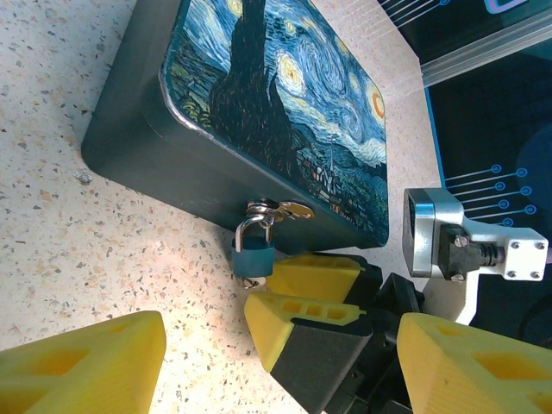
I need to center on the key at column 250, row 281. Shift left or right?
left
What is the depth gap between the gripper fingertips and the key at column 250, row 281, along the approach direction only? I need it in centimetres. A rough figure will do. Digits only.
9
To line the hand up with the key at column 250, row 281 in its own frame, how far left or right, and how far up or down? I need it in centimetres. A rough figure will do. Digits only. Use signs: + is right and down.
(-2, 6)
